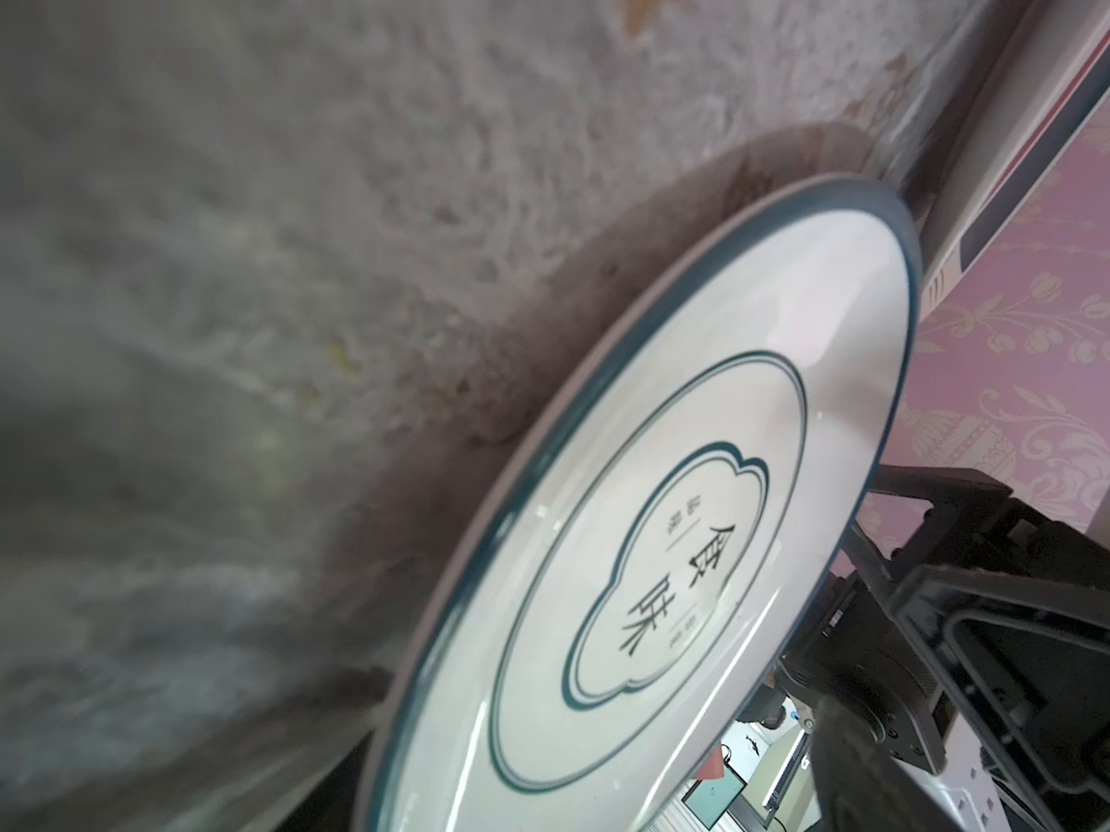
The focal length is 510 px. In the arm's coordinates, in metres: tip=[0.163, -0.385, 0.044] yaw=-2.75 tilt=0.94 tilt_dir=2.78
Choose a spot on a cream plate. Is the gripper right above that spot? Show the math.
Cream plate: at (646, 552)
Spot straight below the gripper: (566, 678)
Gap right in the picture ≈ 0.028 m
Gap up in the picture ≈ 0.004 m
Picture right, in the arm's axes = (cos(yaw), sin(yaw)) = (cos(-2.75), sin(-2.75)) = (-0.924, -0.382)
Picture up, in the arm's axes = (-sin(yaw), cos(yaw)) = (0.382, -0.924)
Move = gap right × picture right + gap up × picture up = 0.028 × (-0.924, -0.382) + 0.004 × (0.382, -0.924) = (-0.024, -0.014) m
Goal = tip + move = (0.163, -0.385) + (-0.024, -0.014) = (0.139, -0.399) m
Length of the move = √((-0.024)² + (-0.014)²) = 0.028 m
Lined up (within 0.02 m)? 0.028 ≥ 0.02, so no
